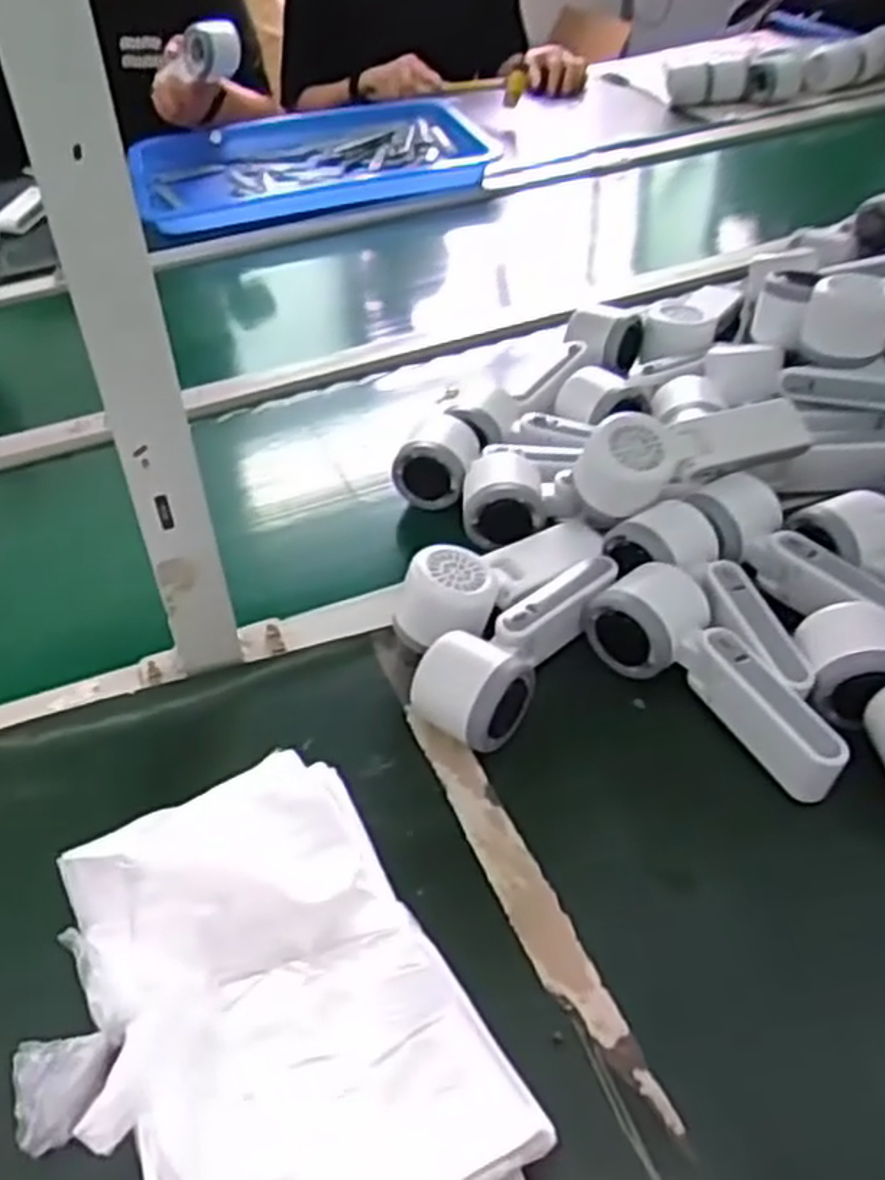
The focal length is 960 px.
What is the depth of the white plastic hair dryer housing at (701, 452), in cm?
64.7
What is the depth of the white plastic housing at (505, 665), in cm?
58.7
